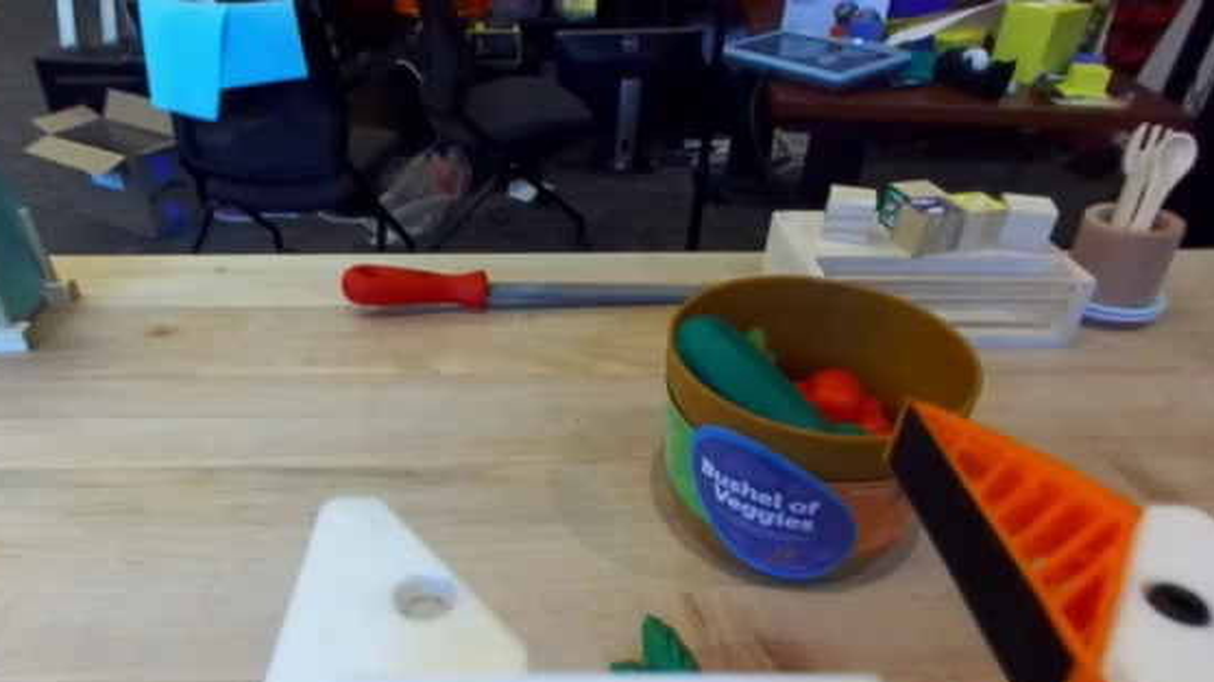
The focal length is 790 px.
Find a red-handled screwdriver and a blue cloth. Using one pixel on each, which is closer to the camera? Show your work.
Red-handled screwdriver: pixel (380, 286), depth ≈ 56.5 cm
Blue cloth: pixel (219, 44), depth ≈ 157.1 cm
Depths: 56.5 < 157.1
Closer to the camera: red-handled screwdriver
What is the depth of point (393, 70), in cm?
266.0
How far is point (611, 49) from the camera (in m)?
2.88
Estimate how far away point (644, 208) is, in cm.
291.7
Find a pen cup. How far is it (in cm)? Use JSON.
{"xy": [1125, 258], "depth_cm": 54.2}
